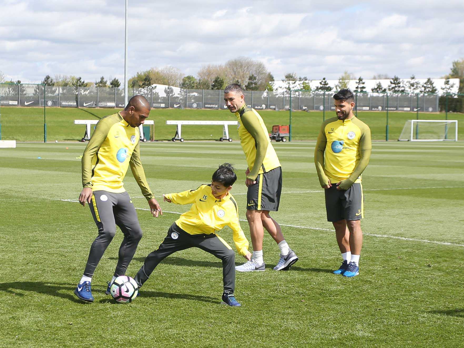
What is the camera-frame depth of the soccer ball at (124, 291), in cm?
560.5
